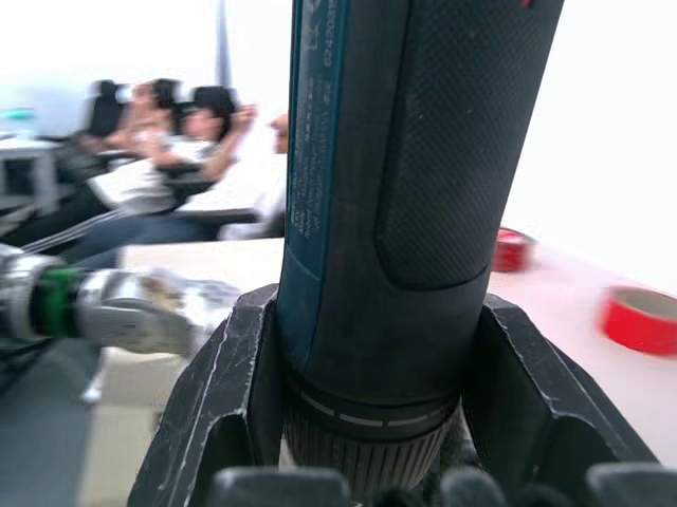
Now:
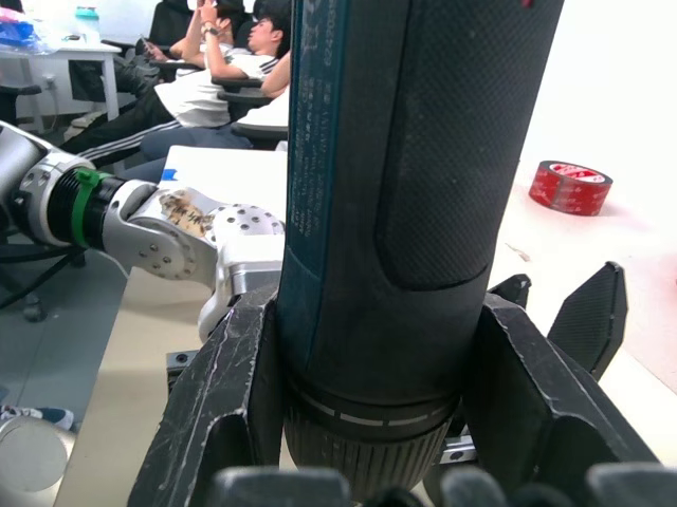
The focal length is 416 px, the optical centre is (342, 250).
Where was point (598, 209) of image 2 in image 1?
[526, 266]
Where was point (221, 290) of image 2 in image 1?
hidden
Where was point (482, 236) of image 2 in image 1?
on the gripper
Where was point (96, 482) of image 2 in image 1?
out of view
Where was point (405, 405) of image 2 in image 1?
on the gripper
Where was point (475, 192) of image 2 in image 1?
on the gripper
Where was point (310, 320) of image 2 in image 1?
on the gripper
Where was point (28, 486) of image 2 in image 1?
out of view
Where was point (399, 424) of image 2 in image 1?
on the gripper
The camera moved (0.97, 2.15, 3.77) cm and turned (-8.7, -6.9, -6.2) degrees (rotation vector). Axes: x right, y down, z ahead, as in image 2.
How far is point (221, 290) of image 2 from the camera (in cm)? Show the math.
Same point in image 1: hidden, so can't triangulate
Depth by eye: about 21.1 cm
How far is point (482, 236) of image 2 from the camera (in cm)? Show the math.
Same point in image 1: it moves with the camera, so can't triangulate
Depth by eye: about 6.4 cm
